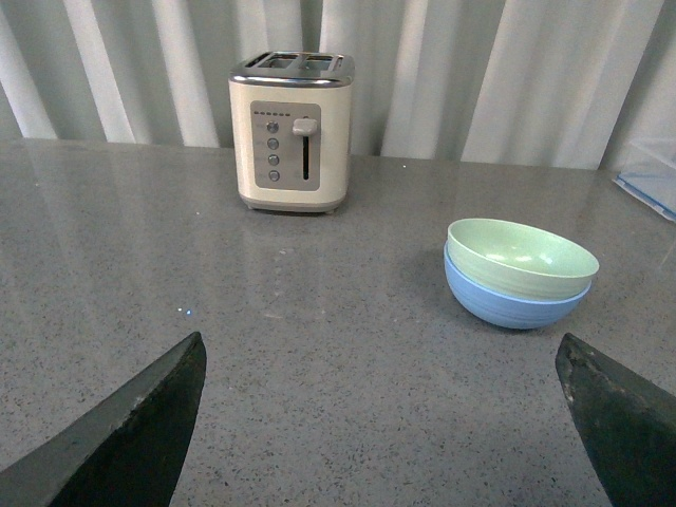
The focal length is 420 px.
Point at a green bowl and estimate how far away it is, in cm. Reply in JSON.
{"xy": [524, 256], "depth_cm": 44.4}
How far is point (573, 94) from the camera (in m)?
0.741
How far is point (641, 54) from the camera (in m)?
0.689
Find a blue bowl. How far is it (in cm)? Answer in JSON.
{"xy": [499, 308], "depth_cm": 36.3}
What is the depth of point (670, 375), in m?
0.349
